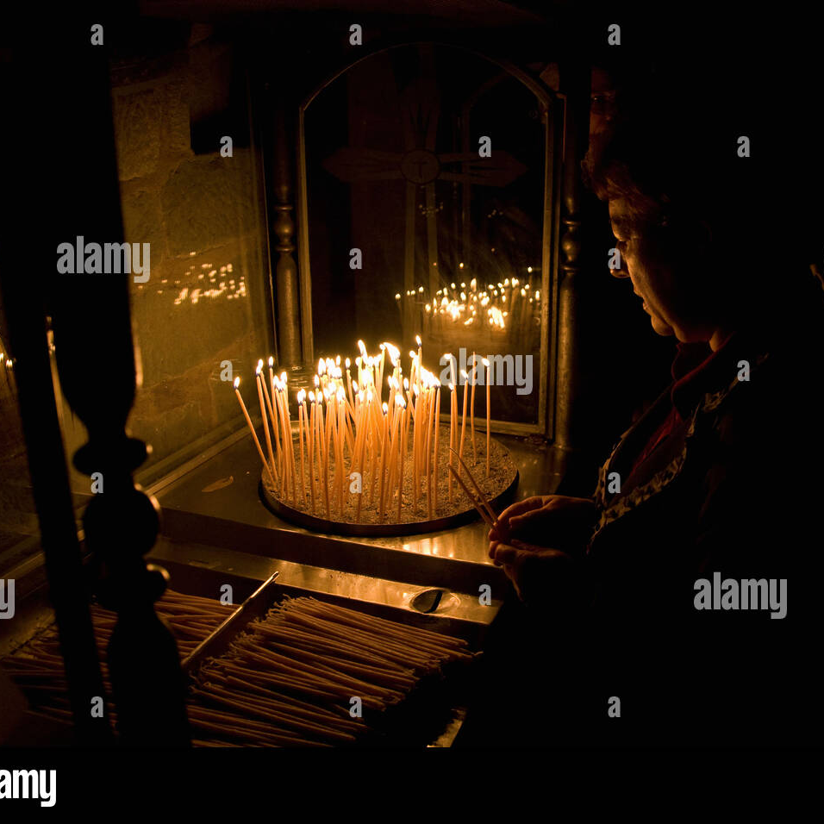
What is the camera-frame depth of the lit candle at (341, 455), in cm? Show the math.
Edges: (340, 387), (340, 508)
True size across the view ~ 33.9 cm
Apparent size = 508 - 387 = 121 px
Focal length ~ 810 px
Depth = focal length * true size / apparent size = 810 * 33.9 / 121 = 226.9 cm
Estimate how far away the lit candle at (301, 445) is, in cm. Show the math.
Edges: (300, 389), (304, 500)
True size across the view ~ 30.4 cm
Apparent size = sqrt((304 - 300)**2 + (500 - 389)**2) = 111 px
Depth = focal length * true size / apparent size = 810 * 30.4 / 111 = 221.8 cm
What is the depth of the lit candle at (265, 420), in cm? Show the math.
Edges: (258, 360), (271, 465)
True size across the view ~ 29.5 cm
Apparent size = sqrt((271 - 258)**2 + (465 - 360)**2) = 106 px
Depth = focal length * true size / apparent size = 810 * 29.5 / 106 = 225.4 cm
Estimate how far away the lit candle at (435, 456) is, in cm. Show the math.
Edges: (437, 389), (431, 513)
True size across the view ~ 33.6 cm
Apparent size = sqrt((437 - 431)**2 + (513 - 389)**2) = 124 px
Depth = focal length * true size / apparent size = 810 * 33.6 / 124 = 219.5 cm
